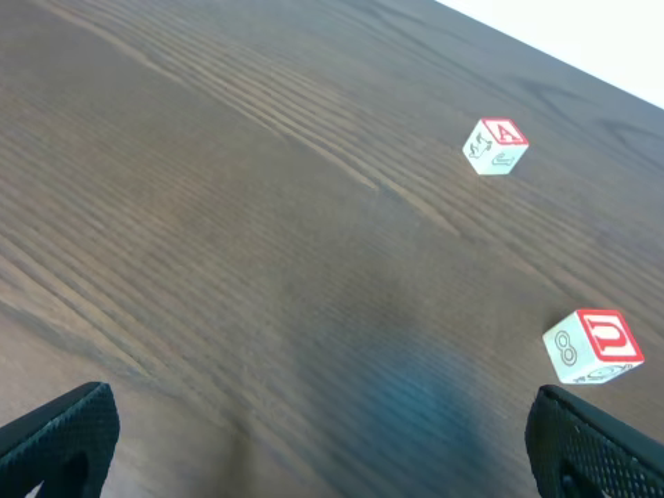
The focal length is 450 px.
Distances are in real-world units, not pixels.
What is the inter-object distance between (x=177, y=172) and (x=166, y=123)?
0.149 feet

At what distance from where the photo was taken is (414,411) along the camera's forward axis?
21.6 cm

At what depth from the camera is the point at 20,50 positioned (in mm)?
301

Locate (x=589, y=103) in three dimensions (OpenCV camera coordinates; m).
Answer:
(0.266, -0.151, 0.468)

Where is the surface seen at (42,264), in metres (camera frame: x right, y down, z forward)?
(-0.141, 0.008, 0.213)

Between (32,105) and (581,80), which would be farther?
(581,80)

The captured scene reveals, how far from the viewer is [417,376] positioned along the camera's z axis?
0.228 meters

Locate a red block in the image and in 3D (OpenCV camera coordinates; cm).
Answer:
(592, 343), at (13.4, 4.9, 23.4)

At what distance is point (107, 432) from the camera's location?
0.091 meters

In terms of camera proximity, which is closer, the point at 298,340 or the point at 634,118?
the point at 298,340

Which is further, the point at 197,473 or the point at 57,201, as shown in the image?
the point at 57,201

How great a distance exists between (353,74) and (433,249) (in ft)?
0.618

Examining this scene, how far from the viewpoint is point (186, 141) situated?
0.945ft

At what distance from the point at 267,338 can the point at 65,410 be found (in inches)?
5.72

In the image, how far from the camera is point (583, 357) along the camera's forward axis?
238 millimetres

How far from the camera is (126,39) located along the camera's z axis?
0.339m

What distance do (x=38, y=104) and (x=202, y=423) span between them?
0.228 metres

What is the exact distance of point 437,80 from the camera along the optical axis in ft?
1.369
